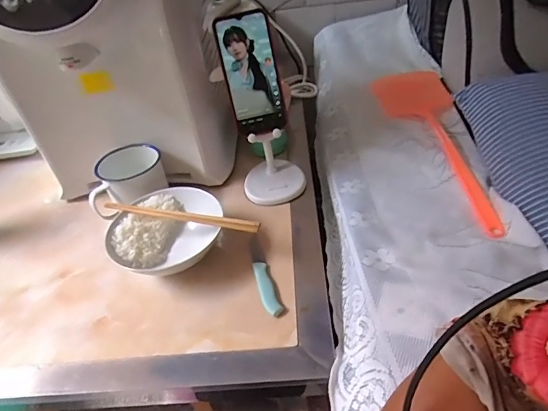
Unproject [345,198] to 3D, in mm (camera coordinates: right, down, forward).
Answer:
(108, -10, 615)

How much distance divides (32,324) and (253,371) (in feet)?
0.98

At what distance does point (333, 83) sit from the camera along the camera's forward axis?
0.85m

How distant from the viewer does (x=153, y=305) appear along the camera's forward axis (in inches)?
20.46

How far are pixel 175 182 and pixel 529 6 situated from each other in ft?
2.11

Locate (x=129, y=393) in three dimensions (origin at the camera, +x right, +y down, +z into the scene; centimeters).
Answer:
(-15.9, 20.7, 45.2)

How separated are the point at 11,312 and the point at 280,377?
0.37 meters

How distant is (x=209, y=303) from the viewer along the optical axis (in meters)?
0.51

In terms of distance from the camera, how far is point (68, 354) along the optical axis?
1.586 ft

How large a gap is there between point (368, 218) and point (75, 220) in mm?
466

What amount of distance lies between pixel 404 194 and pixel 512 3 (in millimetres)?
369

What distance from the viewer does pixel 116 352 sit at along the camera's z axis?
1.574 ft

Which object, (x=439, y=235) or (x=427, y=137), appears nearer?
(x=439, y=235)

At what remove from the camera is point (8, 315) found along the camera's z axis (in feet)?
1.77

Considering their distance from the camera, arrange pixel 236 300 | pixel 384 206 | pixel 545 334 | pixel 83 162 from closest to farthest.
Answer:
pixel 545 334
pixel 236 300
pixel 384 206
pixel 83 162

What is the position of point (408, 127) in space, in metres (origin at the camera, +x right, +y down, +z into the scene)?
(0.242, -0.141, 0.741)

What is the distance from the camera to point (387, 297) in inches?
17.65

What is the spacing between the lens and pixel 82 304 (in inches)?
21.00

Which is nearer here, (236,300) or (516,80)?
(236,300)

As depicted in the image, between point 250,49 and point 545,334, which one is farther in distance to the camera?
point 250,49

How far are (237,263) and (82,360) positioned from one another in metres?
0.21

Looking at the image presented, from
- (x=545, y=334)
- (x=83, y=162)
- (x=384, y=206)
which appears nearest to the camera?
(x=545, y=334)

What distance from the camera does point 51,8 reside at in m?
0.46
